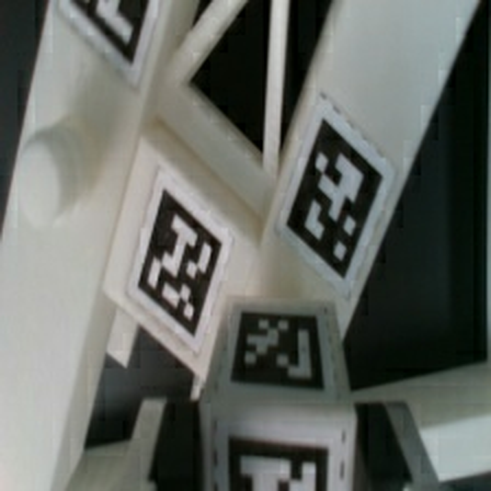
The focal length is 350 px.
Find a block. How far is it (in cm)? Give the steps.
Pixel: (183, 244)
Opposite edges: (117, 232), (246, 275)
Apparent size = √((246 − 117)² + (275 − 232)²) = 136 px
True size ≈ 4.1 cm
Depth = focal length × true size / apparent size = 350 × 4.1 / 136 = 10.6 cm
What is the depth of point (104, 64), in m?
0.100
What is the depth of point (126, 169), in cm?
10.4
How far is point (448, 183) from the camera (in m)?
0.193
